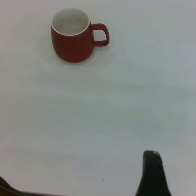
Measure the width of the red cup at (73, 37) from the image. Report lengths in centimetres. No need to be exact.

10cm

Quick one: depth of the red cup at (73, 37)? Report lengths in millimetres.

497mm

